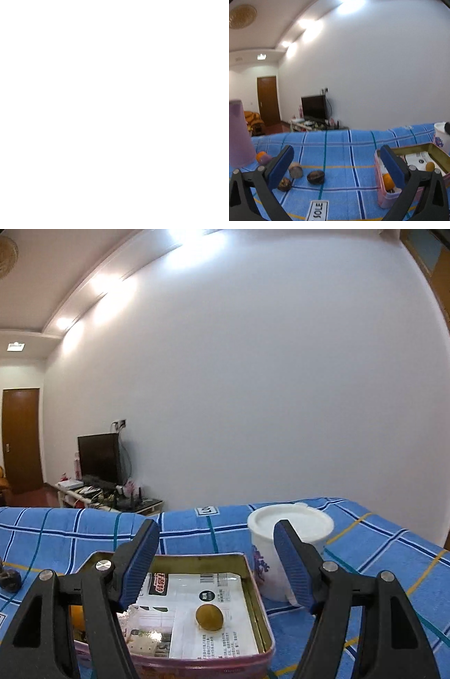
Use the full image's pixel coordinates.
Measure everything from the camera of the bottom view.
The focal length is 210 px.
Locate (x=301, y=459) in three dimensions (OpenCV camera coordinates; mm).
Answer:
(406, 25, 1084)

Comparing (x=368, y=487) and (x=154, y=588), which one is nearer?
(x=154, y=588)

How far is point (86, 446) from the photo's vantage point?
1833 mm

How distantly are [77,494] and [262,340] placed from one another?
197.4 cm

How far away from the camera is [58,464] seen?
2.659 meters

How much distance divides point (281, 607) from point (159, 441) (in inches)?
58.23

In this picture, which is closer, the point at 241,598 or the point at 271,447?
the point at 241,598

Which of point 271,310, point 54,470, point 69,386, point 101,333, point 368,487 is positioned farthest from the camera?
point 54,470

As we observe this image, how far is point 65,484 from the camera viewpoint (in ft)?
5.977

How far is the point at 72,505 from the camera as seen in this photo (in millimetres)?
1746

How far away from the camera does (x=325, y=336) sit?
3.070 ft

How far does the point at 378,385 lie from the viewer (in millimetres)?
838

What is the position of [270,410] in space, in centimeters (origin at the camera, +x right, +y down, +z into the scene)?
(24.9, -24.0, 114.0)

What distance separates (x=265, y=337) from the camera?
109.9 centimetres

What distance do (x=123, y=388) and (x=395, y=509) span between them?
7.222 feet

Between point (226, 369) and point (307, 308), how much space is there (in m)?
0.640

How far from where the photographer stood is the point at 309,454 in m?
1.061
